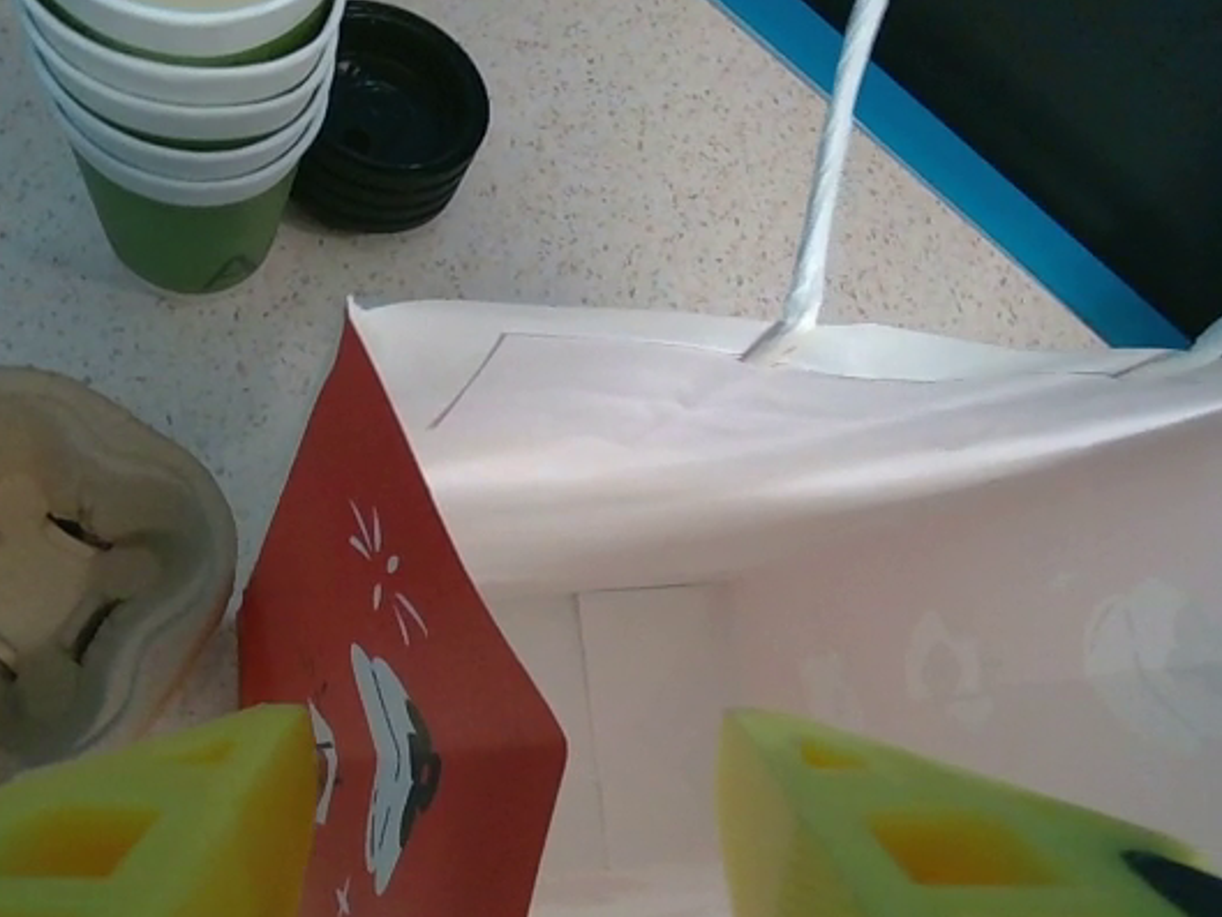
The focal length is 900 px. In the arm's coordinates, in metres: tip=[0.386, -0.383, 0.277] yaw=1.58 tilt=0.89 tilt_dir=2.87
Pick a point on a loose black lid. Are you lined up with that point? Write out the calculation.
Loose black lid: pixel (386, 112)
Where the gripper would land if lowered straight down: (288, 767)
Offset right in the image ≈ 0.013 m
Offset up in the image ≈ 0.260 m
Image right, in the arm's axes = (cos(yaw), sin(yaw)) = (cos(1.58), sin(1.58)) = (-0.009, 1.000)
Image up, in the arm's axes = (-sin(yaw), cos(yaw)) = (-1.000, -0.009)
Move = offset right × image right + offset up × image up = 0.013 × (-0.009, 1.000) + 0.260 × (-1.000, -0.009) = (-0.260, 0.011) m
Target = tip + move = (0.386, -0.383) + (-0.260, 0.011) = (0.126, -0.372) m
Length of the move = √((-0.260)² + 0.011²) = 0.260 m
Lined up (within 0.02 m)? 0.260 ≥ 0.02, so no
